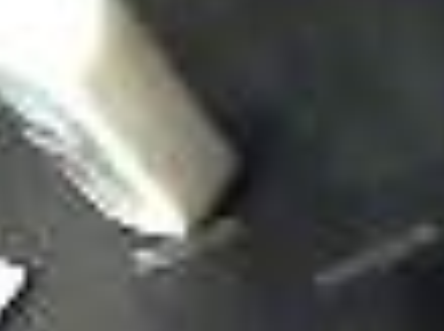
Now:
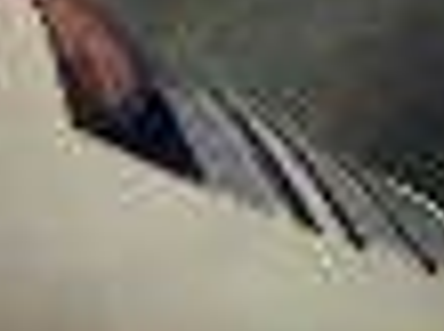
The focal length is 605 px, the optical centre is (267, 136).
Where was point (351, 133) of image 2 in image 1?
hidden
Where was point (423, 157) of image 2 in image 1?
hidden
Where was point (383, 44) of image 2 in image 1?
hidden
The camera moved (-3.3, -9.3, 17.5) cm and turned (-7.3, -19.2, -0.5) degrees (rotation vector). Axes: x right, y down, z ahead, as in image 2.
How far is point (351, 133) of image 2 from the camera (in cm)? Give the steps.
Same point in image 1: hidden, so can't triangulate
Depth ≈ 20.0 cm
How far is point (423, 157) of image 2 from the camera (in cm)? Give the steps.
Same point in image 1: hidden, so can't triangulate
Depth ≈ 18.1 cm
